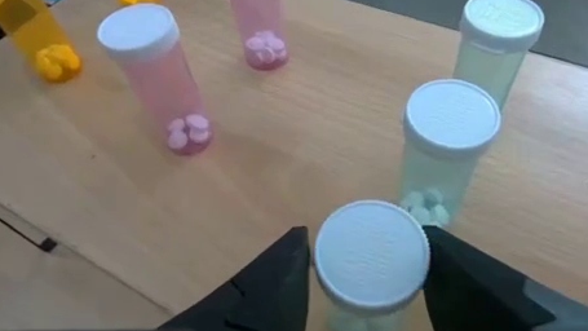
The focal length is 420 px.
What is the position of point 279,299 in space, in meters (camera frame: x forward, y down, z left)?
(0.069, 0.022, 0.002)

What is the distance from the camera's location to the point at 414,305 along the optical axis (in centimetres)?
14.2

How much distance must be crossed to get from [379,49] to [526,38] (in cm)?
10.0

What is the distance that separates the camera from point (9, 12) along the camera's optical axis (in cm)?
20.2

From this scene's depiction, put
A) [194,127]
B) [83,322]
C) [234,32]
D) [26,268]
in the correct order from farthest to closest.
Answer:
[26,268]
[83,322]
[234,32]
[194,127]

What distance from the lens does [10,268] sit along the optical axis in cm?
33.9

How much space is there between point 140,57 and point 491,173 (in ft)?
0.47

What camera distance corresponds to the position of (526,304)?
2.43 inches

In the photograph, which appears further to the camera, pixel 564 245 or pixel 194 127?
pixel 194 127

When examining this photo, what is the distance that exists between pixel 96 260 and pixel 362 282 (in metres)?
0.12

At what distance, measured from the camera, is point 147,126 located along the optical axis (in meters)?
0.21

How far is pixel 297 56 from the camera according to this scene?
225 mm

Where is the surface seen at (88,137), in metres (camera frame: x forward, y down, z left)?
(0.207, -0.013, 0.097)

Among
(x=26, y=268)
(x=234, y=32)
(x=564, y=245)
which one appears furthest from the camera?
(x=26, y=268)

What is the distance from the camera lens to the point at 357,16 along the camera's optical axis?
0.24m

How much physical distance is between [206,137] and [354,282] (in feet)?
0.41

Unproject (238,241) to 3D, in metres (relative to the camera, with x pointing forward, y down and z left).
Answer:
(0.165, 0.030, 0.021)

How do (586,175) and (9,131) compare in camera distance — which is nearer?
(586,175)

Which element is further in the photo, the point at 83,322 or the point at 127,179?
the point at 83,322

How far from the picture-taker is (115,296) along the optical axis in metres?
0.32

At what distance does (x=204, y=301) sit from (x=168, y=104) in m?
0.12

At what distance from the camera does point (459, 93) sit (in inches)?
4.58

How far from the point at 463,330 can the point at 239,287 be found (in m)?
0.04
